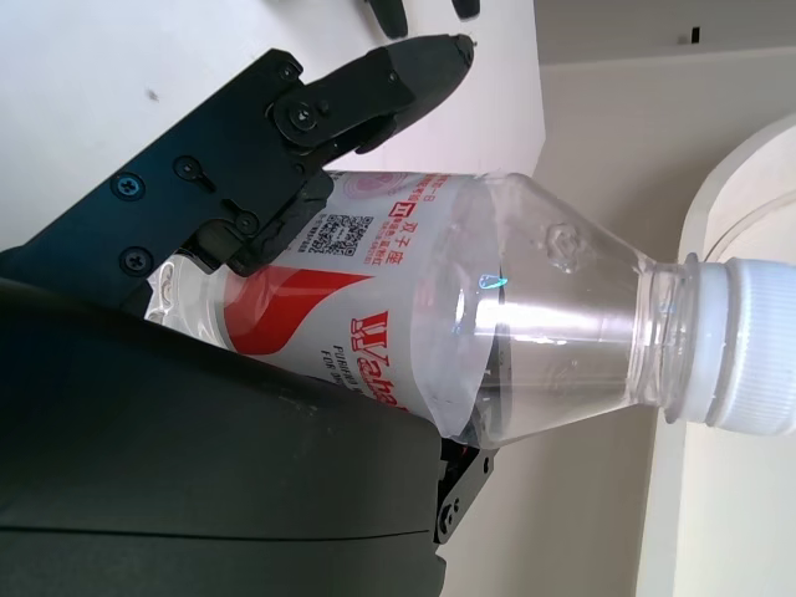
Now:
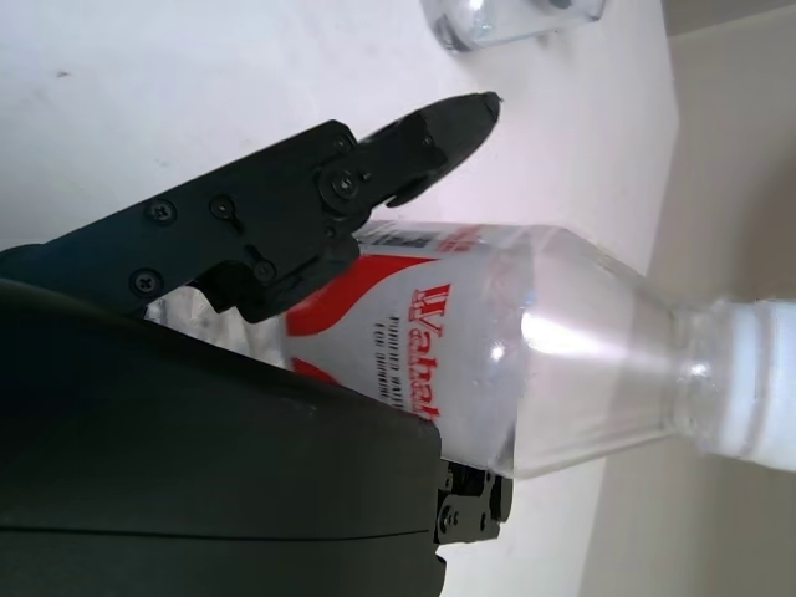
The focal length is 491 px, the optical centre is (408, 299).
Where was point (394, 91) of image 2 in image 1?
[165, 22]
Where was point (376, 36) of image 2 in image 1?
out of view
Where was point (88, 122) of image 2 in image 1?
out of view
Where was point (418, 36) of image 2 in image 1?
out of view
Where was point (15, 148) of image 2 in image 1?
out of view
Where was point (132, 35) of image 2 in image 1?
out of view
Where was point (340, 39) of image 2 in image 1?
out of view
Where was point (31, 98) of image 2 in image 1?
out of view
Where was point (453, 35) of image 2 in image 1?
out of view
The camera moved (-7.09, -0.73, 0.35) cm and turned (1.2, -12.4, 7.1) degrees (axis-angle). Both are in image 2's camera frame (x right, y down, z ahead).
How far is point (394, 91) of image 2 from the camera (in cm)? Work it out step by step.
Same point in image 1: (165, 22)
Lens distortion: small
Without the rotation = (165, 22) rotated by (-1.2, 12.4, -7.1) degrees = (260, 80)
Shift in x = 260 - 394 = -134 px
Pixels from centre = 260 - 408 = -148 px
Depth = (focal length × move right - pixels from centre × move ahead) / shift = (491 × (-7.09) - (-148) × 0.35) / (-134) = (-3481.19 - (-51.8)) / (-134) = -3429.39 / (-134) = 25.6 cm
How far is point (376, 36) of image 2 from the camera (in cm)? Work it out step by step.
Same point in image 1: out of view, so can't triangulate
Estimated depth ≈ 23.7 cm
